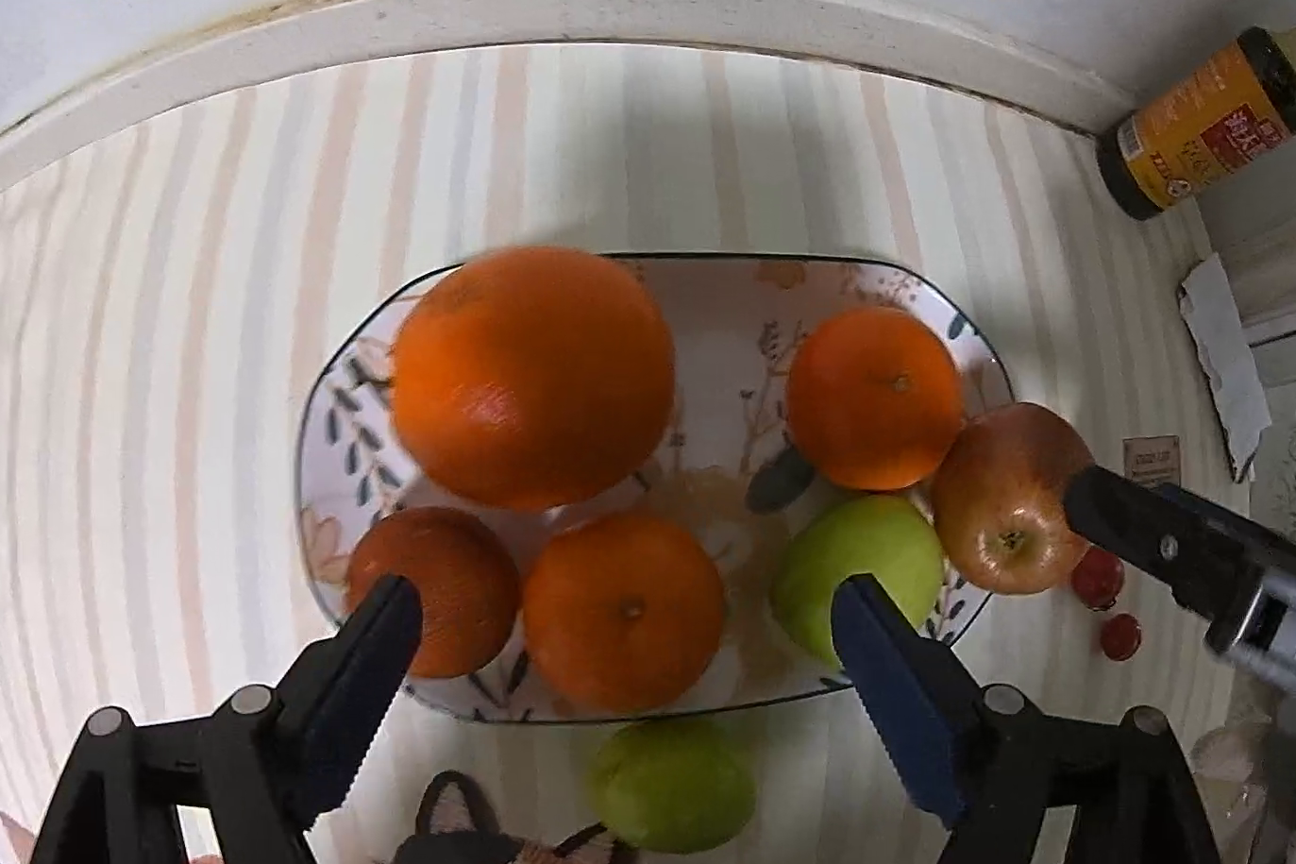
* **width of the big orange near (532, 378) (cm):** 7.6
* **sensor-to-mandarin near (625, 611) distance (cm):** 15.0
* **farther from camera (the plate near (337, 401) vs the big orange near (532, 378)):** plate
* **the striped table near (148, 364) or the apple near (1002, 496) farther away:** striped table
